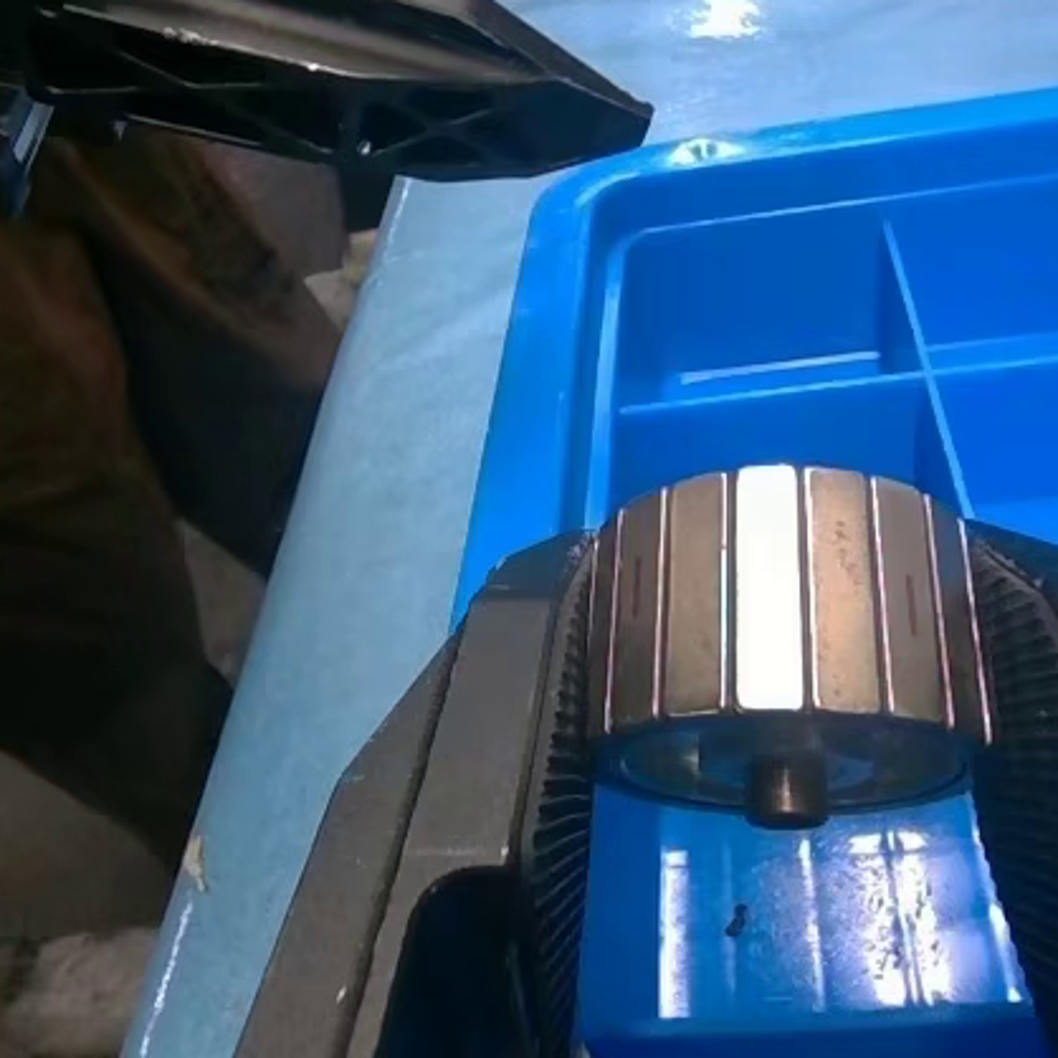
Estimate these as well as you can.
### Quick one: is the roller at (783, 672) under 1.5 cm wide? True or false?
false

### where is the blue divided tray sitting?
it's on top of the table with the light blue surface.

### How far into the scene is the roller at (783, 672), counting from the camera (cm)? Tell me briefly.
Measured from the camera, the roller at (783, 672) is 7.6 cm away.

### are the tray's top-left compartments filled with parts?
no, the ones in view look empty.

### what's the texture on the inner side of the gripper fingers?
rows of thin ridges

